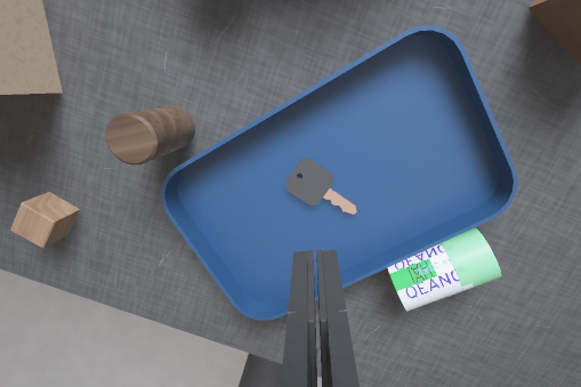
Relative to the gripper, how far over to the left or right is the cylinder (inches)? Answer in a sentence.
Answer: The lateral shift required before the jaws line up with the cylinder is 3.2 in left.
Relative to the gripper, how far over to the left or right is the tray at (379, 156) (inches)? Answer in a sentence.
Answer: The lateral shift required before the jaws line up with the tray is 1.7 in right.
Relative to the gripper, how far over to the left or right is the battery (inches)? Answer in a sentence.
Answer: The lateral shift required before the jaws line up with the battery is 3.1 in right.
